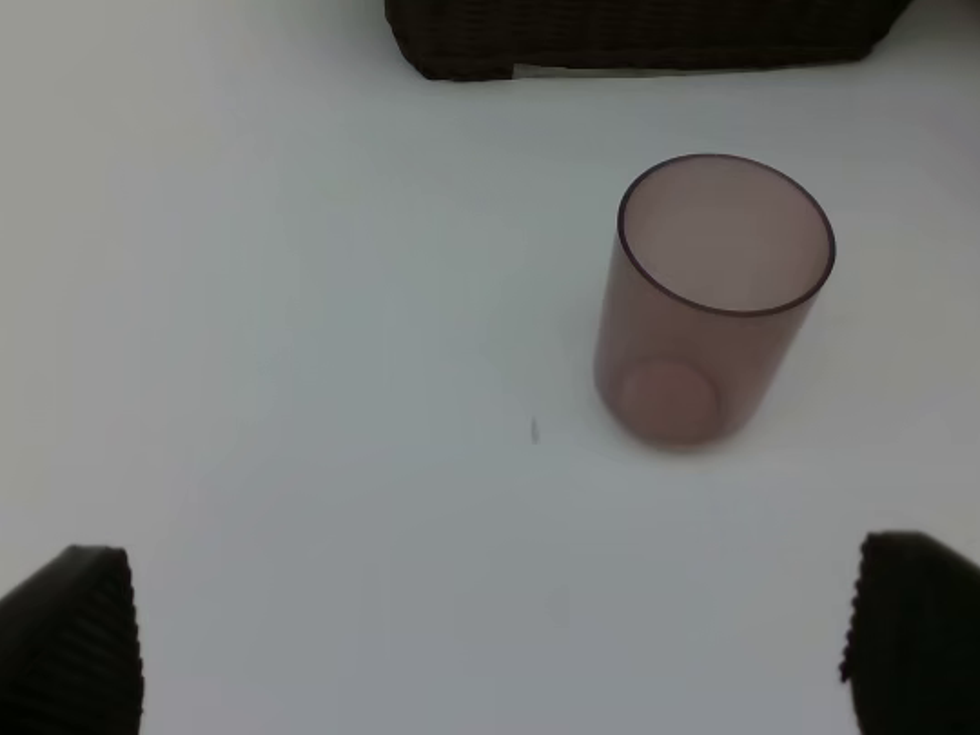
camera to the mauve cup distance pls Answer: 38.8 cm
How far does the mauve cup sit to either side of the jaws? Answer: Right by 9.1 cm
